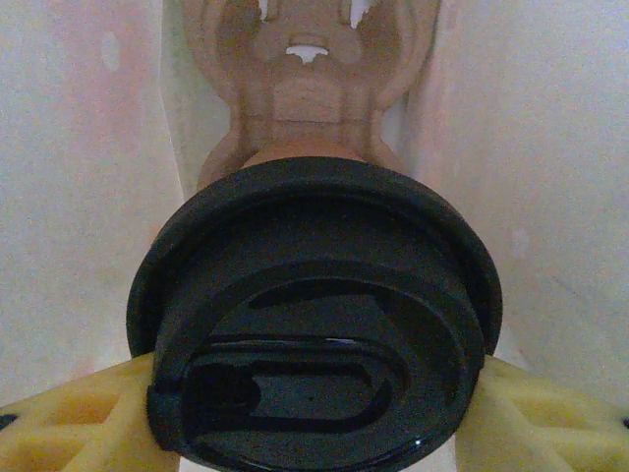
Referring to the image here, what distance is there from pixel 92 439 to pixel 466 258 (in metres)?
0.075

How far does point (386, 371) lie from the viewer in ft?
0.252

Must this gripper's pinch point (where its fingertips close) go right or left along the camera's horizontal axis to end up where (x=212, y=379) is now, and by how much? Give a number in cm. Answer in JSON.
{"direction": "left", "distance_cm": 2.0}

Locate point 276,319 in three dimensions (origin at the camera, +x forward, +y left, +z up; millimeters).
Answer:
(69, 6, -15)

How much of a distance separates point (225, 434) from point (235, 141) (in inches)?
4.71

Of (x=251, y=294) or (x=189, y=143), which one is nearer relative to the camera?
(x=251, y=294)

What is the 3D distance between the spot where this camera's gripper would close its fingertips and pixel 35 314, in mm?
173

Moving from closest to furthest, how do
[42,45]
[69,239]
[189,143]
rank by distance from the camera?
1. [42,45]
2. [69,239]
3. [189,143]

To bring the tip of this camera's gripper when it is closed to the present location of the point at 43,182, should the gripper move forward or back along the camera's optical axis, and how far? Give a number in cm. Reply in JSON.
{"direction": "forward", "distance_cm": 8.6}

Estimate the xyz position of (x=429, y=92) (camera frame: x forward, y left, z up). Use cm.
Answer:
(18.6, -5.7, 6.9)

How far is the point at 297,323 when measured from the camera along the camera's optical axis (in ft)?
0.230

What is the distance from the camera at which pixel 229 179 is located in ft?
0.252

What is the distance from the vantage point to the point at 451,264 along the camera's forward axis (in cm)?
8.1

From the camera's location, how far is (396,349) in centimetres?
7.5

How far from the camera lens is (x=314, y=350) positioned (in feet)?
0.239

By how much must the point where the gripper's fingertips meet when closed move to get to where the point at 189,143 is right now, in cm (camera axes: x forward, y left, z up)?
(12.4, 7.1, 8.6)

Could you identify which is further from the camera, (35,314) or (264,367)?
(35,314)

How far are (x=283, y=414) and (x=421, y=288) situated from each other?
3.9cm

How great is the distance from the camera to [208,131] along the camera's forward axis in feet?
0.710

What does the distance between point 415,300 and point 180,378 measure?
4.6cm

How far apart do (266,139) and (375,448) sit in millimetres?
126

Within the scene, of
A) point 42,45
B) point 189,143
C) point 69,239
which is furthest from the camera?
point 189,143

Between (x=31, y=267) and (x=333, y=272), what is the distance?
0.615 ft

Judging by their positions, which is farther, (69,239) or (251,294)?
(69,239)

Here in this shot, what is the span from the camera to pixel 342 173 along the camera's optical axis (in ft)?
0.238

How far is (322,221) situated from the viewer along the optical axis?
7.0 centimetres

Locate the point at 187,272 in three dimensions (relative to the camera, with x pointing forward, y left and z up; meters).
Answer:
(0.075, 0.025, -0.007)
